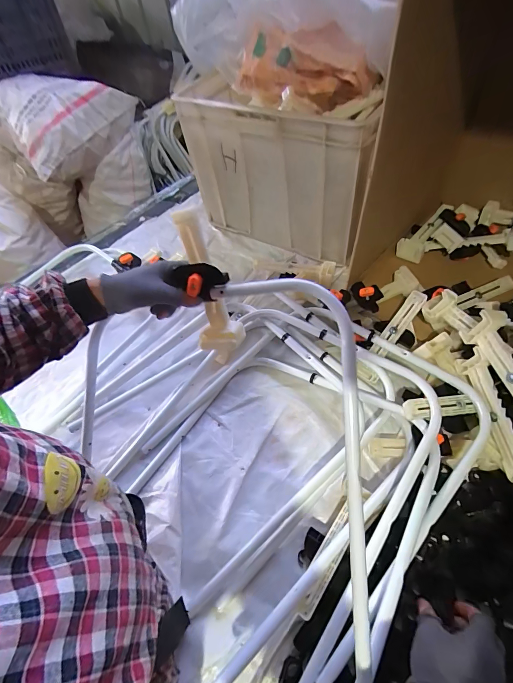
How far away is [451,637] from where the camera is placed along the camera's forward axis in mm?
360

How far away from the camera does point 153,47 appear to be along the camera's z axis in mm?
1498

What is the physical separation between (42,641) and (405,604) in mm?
473

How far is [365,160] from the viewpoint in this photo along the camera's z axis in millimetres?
666

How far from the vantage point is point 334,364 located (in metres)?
0.664

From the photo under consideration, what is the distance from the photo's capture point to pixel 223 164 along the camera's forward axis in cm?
82.5

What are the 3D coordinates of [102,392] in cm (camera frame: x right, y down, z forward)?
(-32.1, 10.6, 69.6)

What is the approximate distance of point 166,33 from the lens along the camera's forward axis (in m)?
1.362

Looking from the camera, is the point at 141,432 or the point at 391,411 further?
the point at 141,432

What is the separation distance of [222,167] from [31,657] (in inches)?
35.29

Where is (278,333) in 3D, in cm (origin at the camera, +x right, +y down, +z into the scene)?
(4.5, -1.5, 68.7)

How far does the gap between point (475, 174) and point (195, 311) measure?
0.839m

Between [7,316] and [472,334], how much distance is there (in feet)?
2.188

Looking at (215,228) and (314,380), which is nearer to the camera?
(314,380)

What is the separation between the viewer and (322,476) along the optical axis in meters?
0.523

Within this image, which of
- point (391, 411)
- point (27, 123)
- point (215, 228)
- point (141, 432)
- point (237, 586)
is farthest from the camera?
point (27, 123)

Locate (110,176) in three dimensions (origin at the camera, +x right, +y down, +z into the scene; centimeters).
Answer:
(-61.1, -69.0, 140.6)

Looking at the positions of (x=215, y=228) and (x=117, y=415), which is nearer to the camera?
(x=117, y=415)

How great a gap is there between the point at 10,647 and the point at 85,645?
4.6cm

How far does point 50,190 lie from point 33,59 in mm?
453

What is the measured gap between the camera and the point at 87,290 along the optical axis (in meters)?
0.435

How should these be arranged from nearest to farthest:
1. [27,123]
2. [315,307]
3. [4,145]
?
1. [315,307]
2. [27,123]
3. [4,145]

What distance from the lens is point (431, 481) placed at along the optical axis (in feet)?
1.588
